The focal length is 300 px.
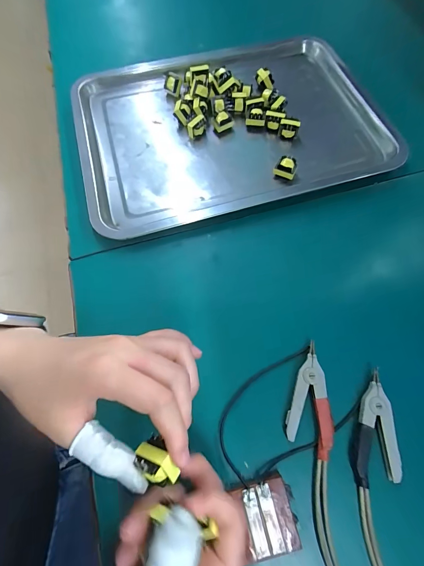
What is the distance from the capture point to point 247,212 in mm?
342

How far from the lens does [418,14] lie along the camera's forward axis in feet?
3.375

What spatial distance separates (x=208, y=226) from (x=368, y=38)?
1.320 meters

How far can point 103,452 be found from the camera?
18.6 centimetres

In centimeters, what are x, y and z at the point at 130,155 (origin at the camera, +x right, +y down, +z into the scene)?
(-10.6, -16.5, 39.2)

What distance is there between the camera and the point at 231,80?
39.1 centimetres

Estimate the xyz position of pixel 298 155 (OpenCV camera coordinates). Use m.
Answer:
(0.108, -0.160, 0.378)

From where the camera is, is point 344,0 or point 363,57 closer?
point 344,0

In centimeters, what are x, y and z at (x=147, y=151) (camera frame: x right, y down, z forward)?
(-8.4, -17.1, 39.5)

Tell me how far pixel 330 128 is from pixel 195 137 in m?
0.180

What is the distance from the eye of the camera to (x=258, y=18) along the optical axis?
1.147m

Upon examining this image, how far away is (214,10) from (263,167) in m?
1.008

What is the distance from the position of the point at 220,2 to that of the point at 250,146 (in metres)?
0.986

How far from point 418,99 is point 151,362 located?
1641mm

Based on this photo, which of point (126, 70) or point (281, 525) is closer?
point (281, 525)

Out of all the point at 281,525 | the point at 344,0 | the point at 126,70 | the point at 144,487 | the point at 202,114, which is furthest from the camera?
the point at 344,0

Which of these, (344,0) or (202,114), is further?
(344,0)

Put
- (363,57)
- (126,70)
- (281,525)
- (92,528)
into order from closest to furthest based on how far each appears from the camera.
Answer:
(281,525) → (92,528) → (126,70) → (363,57)

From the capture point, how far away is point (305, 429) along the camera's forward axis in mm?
265

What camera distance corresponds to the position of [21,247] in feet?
7.371

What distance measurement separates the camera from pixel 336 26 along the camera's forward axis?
1.141m

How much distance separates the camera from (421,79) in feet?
3.972

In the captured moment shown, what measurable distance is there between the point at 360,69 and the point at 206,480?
1572mm
